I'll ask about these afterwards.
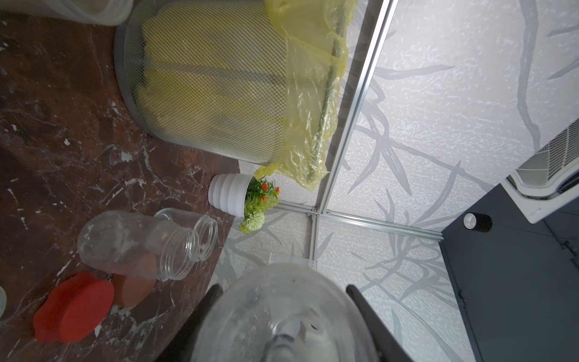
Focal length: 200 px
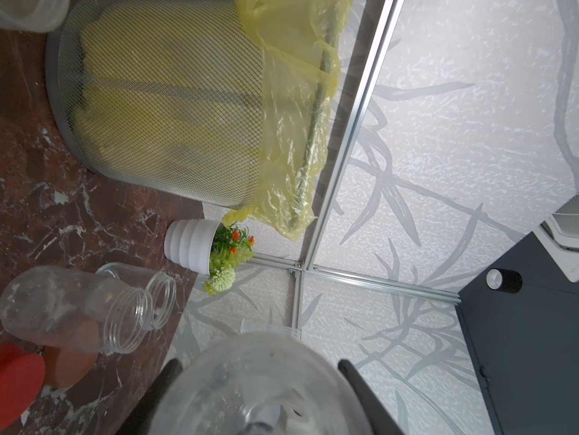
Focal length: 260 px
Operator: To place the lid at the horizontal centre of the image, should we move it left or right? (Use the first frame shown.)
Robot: Right
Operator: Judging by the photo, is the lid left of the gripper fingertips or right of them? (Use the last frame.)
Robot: Left
